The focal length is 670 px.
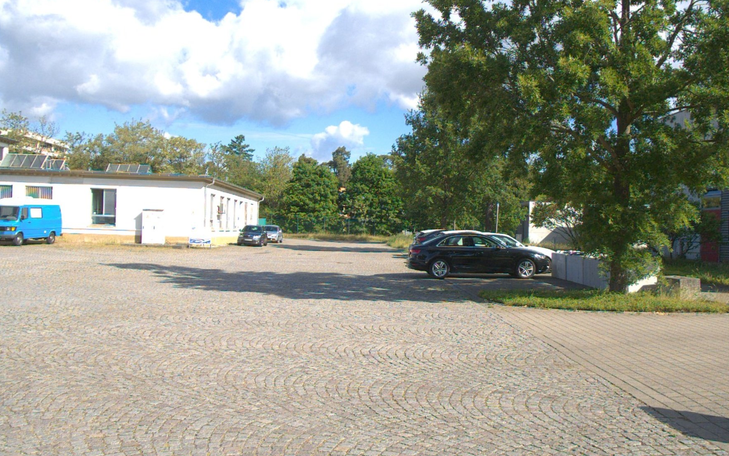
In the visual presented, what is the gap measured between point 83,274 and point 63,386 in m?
15.9

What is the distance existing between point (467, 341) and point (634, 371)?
243 cm

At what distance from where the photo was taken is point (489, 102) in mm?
14651

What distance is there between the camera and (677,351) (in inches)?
340

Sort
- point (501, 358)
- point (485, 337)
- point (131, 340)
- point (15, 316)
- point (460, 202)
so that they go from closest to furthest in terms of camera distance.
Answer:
point (501, 358) → point (131, 340) → point (485, 337) → point (15, 316) → point (460, 202)

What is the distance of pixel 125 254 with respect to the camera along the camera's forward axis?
3256 cm

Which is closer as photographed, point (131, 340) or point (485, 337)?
point (131, 340)

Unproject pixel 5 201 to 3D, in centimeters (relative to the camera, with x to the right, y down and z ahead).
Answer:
(-1904, -132, 3597)

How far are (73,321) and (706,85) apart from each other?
40.2ft

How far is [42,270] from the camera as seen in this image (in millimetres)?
21794

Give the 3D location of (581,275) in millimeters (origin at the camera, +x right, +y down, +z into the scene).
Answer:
(6438, 1355, 19786)

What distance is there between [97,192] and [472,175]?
2385 cm

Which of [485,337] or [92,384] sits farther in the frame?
[485,337]

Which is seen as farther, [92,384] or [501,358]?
[501,358]

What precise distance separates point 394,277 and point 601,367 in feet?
46.6

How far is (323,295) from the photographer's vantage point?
50.8 ft

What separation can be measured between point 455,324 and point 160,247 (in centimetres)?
3176

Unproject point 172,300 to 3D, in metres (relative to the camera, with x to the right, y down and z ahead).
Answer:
(-3.93, 1.41, 13.78)

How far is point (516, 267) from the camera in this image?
2172 cm

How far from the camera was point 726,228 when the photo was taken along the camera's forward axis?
27.6m

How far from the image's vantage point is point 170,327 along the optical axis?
10.0 m

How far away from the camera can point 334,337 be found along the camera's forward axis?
955 centimetres

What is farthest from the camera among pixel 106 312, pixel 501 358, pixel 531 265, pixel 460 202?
pixel 460 202
